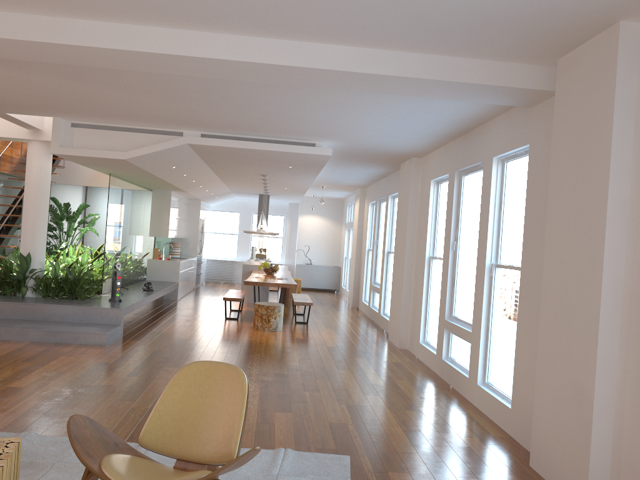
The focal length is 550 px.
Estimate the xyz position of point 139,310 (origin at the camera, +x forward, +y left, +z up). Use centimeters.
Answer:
(952, 310, -122)

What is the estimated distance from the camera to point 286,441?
3940mm

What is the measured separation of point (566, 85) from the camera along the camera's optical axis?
3.67 metres

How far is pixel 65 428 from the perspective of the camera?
153 inches

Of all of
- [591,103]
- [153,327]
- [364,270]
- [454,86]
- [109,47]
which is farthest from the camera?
[364,270]

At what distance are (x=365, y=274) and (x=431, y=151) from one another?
510 cm

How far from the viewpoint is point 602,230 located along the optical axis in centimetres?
316

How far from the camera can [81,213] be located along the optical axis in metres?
11.0

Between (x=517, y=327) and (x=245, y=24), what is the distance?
305cm

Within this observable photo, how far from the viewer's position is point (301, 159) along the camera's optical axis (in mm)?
7476

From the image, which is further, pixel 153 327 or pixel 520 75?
pixel 153 327

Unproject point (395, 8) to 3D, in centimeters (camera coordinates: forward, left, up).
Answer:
(317, -43, 133)

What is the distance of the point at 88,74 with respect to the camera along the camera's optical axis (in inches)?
185

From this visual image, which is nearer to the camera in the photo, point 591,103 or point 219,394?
point 219,394

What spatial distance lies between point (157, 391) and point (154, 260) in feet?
22.9

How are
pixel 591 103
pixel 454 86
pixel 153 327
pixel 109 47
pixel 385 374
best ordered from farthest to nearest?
pixel 153 327 > pixel 385 374 > pixel 454 86 > pixel 109 47 > pixel 591 103

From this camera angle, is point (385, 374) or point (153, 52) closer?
point (153, 52)

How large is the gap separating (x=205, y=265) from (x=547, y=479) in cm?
1343

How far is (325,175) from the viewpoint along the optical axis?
10.7m

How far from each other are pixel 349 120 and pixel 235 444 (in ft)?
12.6

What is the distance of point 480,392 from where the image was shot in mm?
5087

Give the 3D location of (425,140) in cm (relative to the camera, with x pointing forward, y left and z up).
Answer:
(651, -124, 117)

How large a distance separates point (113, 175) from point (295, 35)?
5.98 metres
